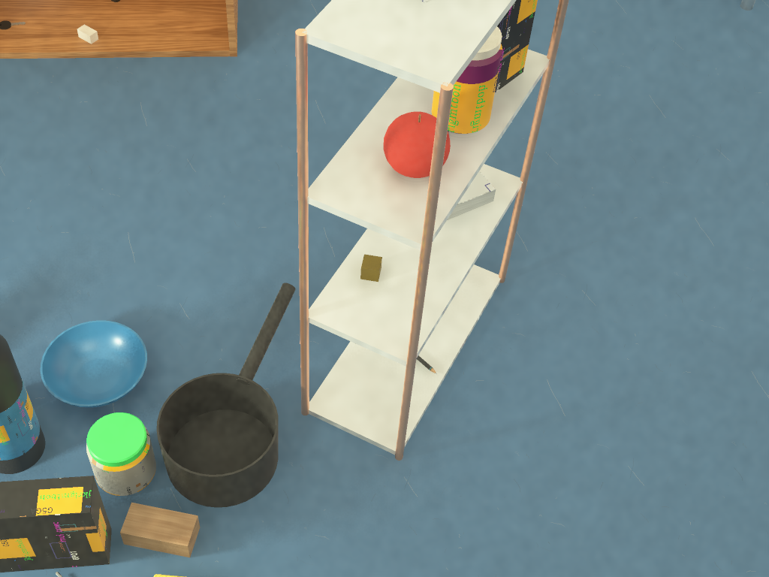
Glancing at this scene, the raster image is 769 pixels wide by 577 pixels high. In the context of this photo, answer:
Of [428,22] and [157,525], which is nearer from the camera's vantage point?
[428,22]

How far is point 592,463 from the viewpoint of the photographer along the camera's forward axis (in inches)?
61.04

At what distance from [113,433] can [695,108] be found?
132.4 cm

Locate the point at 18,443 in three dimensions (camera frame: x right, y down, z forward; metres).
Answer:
(-0.512, 0.217, 1.440)

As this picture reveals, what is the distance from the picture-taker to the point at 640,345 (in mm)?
1696

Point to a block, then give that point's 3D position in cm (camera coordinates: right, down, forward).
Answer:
(160, 530), at (-30.6, 33.0, 140.7)

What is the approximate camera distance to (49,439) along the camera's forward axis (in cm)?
152.6

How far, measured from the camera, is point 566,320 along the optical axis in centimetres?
172.0

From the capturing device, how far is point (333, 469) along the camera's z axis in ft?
4.990

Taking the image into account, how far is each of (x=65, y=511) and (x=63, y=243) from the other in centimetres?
61.6

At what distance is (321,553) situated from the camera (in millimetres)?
1437

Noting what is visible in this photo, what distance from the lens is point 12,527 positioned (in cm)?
129.7

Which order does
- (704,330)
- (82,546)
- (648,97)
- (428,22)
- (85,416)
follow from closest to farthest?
(428,22) → (82,546) → (85,416) → (704,330) → (648,97)

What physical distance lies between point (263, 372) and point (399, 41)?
28.88 inches

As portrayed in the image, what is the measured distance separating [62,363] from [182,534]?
366 millimetres

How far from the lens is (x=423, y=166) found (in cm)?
119.5

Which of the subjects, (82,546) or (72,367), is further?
(72,367)

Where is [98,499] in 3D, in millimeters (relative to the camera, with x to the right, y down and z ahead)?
(-374, 275, 1346)
